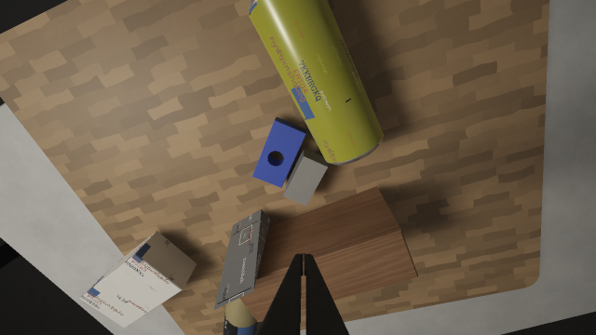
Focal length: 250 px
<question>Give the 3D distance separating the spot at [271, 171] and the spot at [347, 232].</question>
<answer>9 cm</answer>
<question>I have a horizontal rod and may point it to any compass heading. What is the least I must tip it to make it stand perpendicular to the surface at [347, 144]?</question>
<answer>82 degrees</answer>
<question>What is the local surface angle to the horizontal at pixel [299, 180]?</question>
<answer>0 degrees</answer>
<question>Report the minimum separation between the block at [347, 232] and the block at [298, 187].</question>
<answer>2 cm</answer>
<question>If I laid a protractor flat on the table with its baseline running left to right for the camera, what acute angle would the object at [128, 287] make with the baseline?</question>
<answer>39 degrees</answer>
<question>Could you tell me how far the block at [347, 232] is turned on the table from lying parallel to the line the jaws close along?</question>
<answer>25 degrees</answer>
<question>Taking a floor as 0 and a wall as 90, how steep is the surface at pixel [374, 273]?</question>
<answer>0 degrees</answer>
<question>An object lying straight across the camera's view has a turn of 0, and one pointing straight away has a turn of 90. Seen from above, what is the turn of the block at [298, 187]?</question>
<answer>65 degrees</answer>
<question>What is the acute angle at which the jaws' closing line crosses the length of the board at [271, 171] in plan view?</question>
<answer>66 degrees</answer>
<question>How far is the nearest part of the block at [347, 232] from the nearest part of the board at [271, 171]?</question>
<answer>4 cm</answer>
